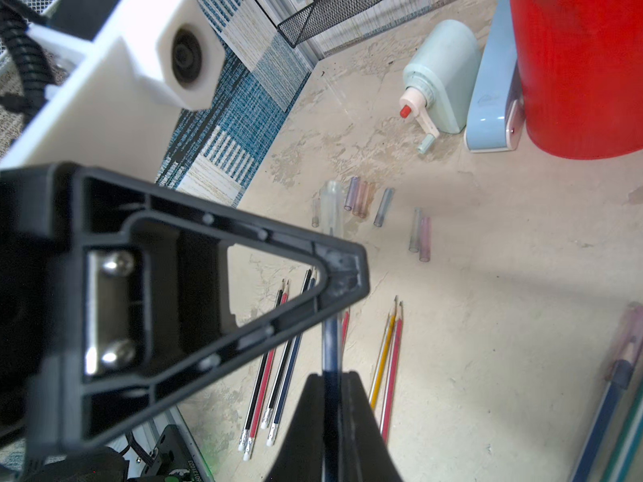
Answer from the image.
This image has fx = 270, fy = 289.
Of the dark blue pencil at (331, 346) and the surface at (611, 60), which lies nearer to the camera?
the dark blue pencil at (331, 346)
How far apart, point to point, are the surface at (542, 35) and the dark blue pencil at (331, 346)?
roughly 9.0 inches
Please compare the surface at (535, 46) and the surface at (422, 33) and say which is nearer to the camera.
the surface at (535, 46)
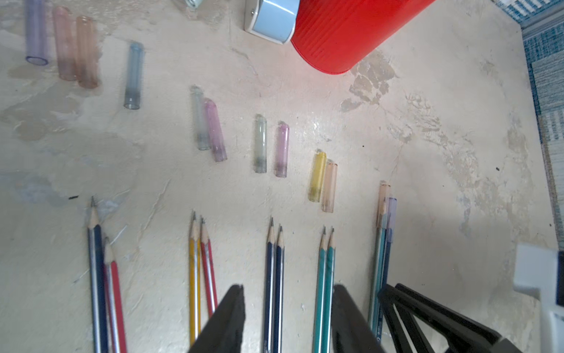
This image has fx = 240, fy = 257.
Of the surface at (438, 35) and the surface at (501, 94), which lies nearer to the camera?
the surface at (438, 35)
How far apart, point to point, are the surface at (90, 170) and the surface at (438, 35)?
roughly 20.2 inches
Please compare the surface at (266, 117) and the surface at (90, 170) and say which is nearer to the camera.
the surface at (90, 170)
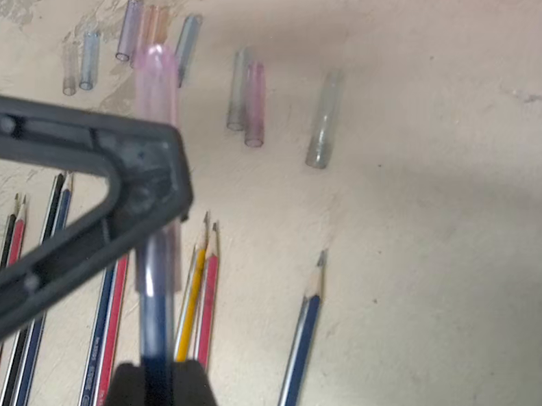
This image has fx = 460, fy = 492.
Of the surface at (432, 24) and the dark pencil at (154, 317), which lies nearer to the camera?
the dark pencil at (154, 317)
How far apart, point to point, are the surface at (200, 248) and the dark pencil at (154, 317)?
roughly 6.1 inches
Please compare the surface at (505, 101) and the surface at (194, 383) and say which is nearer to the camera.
the surface at (194, 383)
